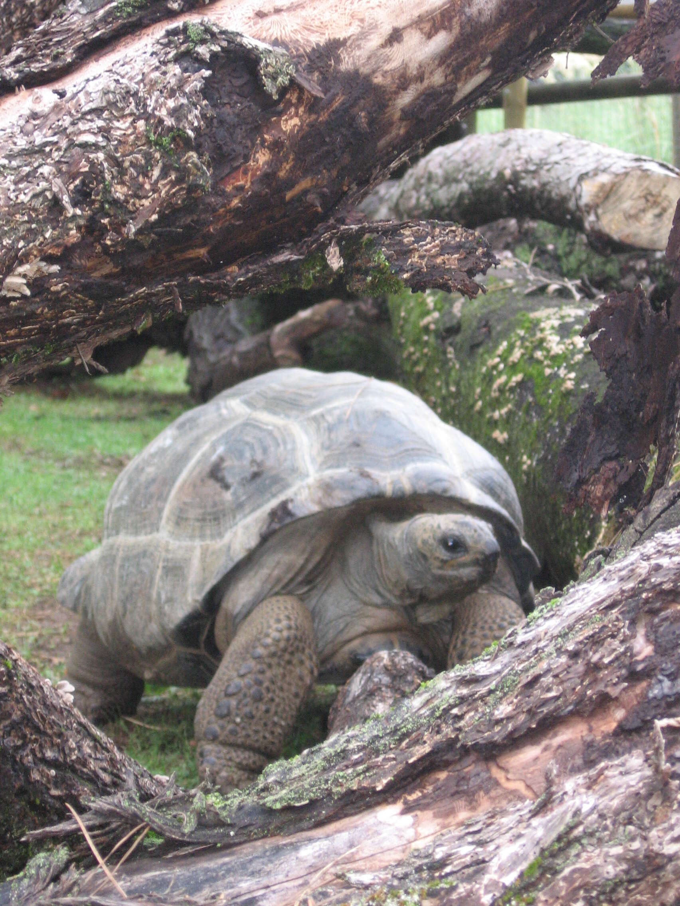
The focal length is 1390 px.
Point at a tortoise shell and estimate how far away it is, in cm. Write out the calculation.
Position in the image: (265, 492)
Opposite edges: (62, 579), (457, 430)
Span in the image = √((457 − 62)² + (579 − 430)²) = 422 px
Physical span ≈ 75.5 cm
Distance from the camera = focal length × physical span / span in the image = 1390 × 75.5 / 422 = 248.7 cm
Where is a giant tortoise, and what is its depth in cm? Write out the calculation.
Position in the image: (290, 557)
Opposite edges: (72, 651), (504, 470)
Span in the image = √((504 − 72)² + (651 − 470)²) = 468 px
Physical span ≈ 82.5 cm
Distance from the camera = focal length × physical span / span in the image = 1390 × 82.5 / 468 = 245.0 cm
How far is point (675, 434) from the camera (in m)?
1.726
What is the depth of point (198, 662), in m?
2.525
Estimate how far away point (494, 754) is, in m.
1.470
